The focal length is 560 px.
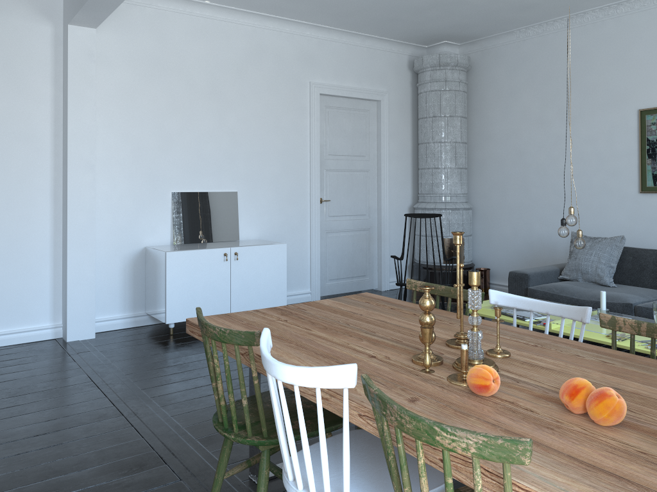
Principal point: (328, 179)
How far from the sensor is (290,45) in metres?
6.24

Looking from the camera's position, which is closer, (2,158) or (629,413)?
(629,413)

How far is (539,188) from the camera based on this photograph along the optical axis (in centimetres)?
638

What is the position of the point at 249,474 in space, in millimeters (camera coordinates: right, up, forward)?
(-351, -1312, 2503)

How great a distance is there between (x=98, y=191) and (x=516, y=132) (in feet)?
15.1

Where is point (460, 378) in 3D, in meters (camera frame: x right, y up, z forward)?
(0.39, -0.59, 1.66)

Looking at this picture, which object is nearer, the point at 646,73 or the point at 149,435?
the point at 149,435

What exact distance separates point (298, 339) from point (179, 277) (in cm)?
302

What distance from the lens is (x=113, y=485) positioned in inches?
95.6

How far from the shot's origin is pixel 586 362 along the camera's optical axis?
183 centimetres

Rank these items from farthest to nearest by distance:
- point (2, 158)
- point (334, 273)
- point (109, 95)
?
point (334, 273), point (109, 95), point (2, 158)

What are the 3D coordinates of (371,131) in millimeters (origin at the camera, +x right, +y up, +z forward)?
(535, 583, 6978)

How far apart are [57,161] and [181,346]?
75.2 inches

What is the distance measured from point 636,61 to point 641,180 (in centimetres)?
117

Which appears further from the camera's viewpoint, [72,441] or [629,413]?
[72,441]

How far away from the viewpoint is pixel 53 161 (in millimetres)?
4824

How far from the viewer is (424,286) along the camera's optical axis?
1.87m

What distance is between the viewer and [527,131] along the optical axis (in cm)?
651

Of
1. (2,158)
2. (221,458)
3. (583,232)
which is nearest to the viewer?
(221,458)

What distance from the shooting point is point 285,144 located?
618 centimetres

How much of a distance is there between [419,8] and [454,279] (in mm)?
3156

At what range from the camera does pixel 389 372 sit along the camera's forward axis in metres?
1.73

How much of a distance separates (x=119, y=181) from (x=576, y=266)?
4283 millimetres
